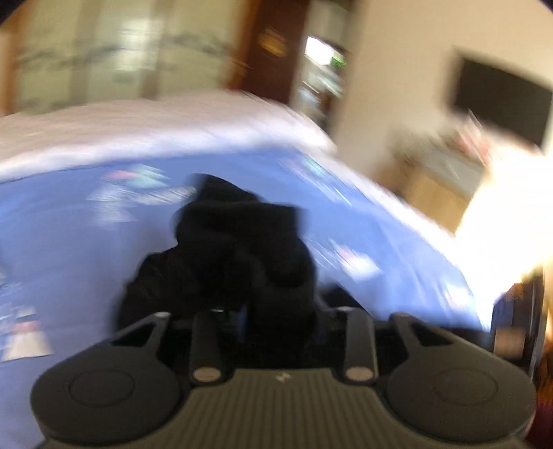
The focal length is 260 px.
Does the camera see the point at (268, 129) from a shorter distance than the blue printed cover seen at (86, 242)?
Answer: no
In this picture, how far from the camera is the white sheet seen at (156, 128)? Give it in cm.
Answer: about 79.7 cm
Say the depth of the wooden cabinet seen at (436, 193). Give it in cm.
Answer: about 117.4 cm
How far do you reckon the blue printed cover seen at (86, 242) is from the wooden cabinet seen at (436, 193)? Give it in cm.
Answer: about 143.4 cm
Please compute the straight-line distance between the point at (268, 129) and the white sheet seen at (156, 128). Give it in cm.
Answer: about 42.5 cm
